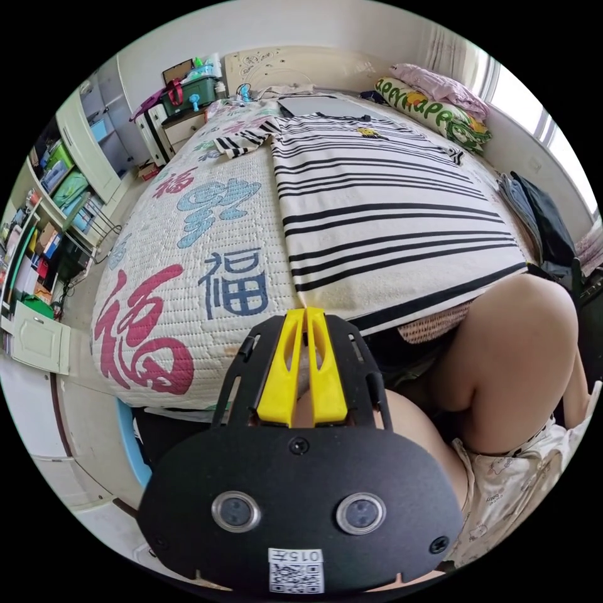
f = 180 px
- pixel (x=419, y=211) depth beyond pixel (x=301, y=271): 45mm
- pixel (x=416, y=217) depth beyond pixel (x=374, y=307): 58mm
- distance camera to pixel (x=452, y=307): 236mm
